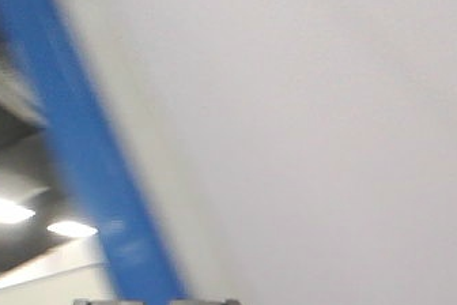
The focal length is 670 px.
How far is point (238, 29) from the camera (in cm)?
58.7
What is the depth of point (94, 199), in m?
0.550
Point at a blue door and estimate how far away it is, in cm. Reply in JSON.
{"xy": [59, 125], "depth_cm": 57.4}
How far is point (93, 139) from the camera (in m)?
0.569
